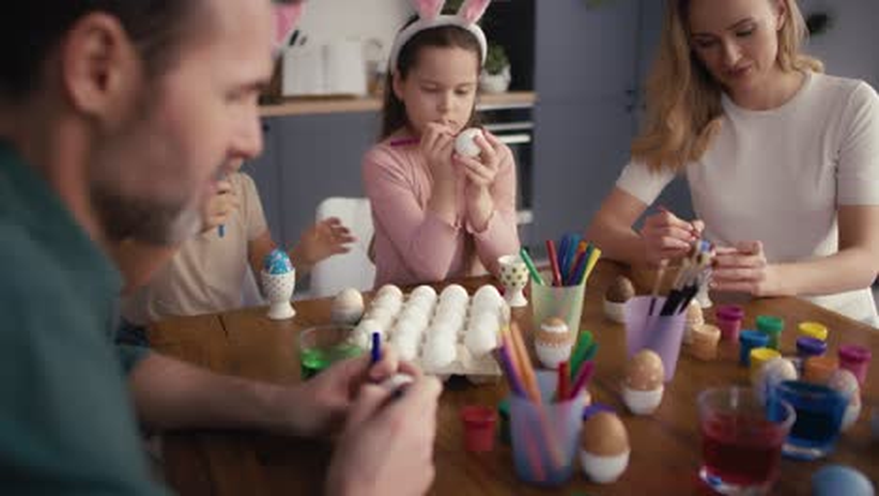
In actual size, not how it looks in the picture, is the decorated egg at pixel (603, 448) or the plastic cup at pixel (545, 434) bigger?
The plastic cup
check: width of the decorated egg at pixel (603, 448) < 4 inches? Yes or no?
Yes
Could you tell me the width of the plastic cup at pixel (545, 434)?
2.6 inches
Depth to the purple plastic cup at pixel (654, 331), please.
55.0 inches
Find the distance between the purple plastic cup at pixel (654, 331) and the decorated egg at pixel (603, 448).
10.7 inches
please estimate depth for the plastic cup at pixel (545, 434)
45.7 inches
